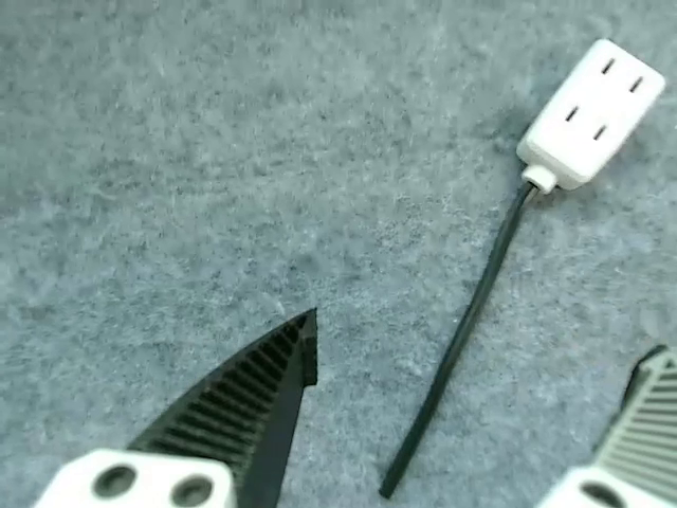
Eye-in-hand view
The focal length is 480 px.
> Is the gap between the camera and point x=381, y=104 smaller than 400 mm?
yes
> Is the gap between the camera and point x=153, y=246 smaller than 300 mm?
yes
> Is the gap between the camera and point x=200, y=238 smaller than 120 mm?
no
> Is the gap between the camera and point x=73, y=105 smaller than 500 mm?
yes
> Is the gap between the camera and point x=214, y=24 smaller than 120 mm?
no
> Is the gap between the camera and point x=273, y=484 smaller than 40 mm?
no
